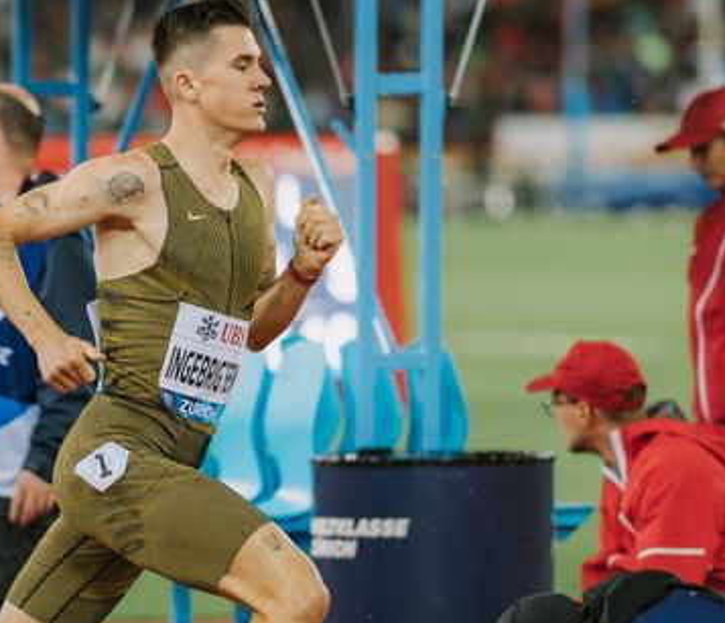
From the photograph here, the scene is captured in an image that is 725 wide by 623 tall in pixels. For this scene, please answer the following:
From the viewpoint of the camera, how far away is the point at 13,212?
13.3 m

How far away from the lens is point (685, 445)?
15866 millimetres

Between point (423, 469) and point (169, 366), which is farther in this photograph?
point (423, 469)

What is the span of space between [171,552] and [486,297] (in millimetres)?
46523

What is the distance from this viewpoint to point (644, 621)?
42.9 ft

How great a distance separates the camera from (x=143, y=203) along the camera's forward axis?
13.4 m

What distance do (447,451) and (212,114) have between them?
4.32m

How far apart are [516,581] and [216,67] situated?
3.72m

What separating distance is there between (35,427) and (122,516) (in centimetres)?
285

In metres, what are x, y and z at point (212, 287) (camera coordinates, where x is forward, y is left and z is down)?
(13.55, 0.35, -0.06)

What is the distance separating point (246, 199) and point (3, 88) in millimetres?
2806

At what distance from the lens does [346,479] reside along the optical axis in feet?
55.3

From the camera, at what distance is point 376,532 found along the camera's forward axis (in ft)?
55.2

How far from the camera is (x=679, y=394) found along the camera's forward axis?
134 ft

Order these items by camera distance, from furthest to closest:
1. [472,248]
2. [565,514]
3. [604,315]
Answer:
[472,248] > [604,315] > [565,514]

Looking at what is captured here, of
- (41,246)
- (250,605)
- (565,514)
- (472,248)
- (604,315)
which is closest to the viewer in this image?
(250,605)

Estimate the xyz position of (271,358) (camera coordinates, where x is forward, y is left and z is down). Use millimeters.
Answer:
(20654, 322, 165)

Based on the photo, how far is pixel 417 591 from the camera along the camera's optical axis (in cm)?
1679

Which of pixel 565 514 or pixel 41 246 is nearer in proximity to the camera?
pixel 41 246

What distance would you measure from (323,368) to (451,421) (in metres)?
1.00

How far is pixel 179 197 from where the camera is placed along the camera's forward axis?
1350 centimetres

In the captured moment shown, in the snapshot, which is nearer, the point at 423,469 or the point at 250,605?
the point at 250,605

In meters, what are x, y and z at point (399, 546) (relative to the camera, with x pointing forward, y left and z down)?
(16.79, -0.10, 0.68)
